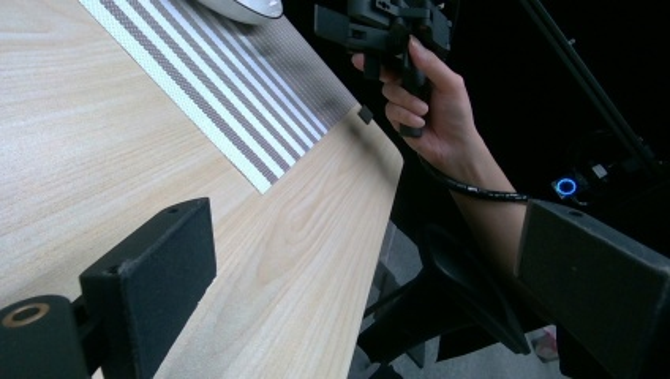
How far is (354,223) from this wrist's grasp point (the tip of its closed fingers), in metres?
0.169

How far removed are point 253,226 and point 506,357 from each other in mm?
2206

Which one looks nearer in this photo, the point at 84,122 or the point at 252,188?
the point at 84,122

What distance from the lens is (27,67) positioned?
0.148 m

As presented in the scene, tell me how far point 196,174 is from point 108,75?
6.9cm

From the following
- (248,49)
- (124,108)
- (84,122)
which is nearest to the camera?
(84,122)

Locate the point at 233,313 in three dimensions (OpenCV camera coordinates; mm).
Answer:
(-46, 56, 154)

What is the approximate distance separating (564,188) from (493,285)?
93.0 cm

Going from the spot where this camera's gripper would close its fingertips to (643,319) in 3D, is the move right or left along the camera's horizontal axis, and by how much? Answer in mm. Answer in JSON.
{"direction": "right", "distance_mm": 46}

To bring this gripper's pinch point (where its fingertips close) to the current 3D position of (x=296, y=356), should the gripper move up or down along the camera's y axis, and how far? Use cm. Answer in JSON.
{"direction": "down", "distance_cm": 7.3}

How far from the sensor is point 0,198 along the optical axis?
11.5 centimetres

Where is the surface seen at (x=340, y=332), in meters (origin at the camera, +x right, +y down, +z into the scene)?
(0.003, 0.082, 0.197)

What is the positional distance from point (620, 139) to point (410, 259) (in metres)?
1.007

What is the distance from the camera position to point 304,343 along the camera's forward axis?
173 millimetres

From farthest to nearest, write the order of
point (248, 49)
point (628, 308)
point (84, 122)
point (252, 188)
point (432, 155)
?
point (432, 155), point (248, 49), point (252, 188), point (84, 122), point (628, 308)

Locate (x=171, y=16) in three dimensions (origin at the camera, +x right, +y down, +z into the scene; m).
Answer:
(-0.122, -0.129, 0.253)

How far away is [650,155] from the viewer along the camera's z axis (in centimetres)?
105.4

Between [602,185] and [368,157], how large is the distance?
114.9cm

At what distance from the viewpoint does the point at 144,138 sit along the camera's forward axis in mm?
173

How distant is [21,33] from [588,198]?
1450mm

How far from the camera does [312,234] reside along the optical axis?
22.9 centimetres

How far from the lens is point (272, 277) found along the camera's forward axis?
18.3 cm

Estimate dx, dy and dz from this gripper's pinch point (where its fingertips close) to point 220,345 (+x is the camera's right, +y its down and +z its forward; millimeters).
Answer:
(-57, 57, 28)

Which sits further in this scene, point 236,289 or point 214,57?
point 214,57

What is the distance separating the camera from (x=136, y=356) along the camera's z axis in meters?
0.060

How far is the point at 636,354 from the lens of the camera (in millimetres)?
63
